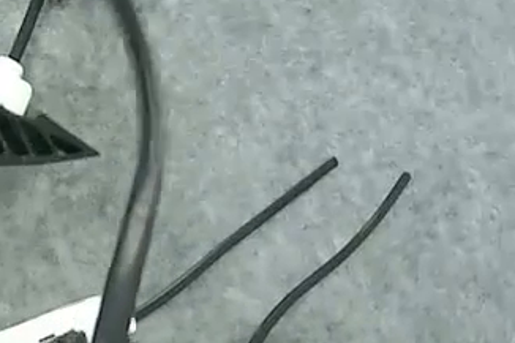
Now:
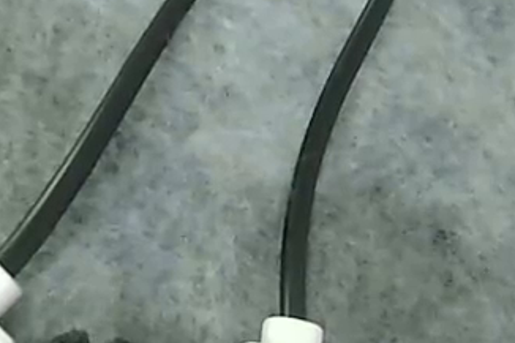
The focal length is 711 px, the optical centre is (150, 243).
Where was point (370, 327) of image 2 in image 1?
out of view
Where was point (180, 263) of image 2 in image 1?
[201, 339]
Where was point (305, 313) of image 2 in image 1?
out of view
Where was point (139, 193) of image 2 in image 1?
[196, 303]
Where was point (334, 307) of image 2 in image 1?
out of view
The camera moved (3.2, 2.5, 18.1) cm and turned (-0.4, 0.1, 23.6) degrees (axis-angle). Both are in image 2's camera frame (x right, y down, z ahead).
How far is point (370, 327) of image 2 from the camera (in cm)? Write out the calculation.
In image 1: out of view, so can't triangulate
Depth ≈ 14.8 cm
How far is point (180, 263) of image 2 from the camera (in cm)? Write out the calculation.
In image 1: (201, 339)
Lens distortion: small
Without the rotation = (201, 339) rotated by (0.4, -0.1, -23.6) degrees = (233, 306)
Shift in x = 233 - 180 = 53 px
Pixels from centre = 233 - 150 = 83 px
Depth = (focal length * move right - pixels from centre * move ahead) / shift = (711 * 3.2 - 83 * 18.1) / 53 = (2275.2 - 1502.3) / 53 = 772.9 / 53 = 14.6 cm
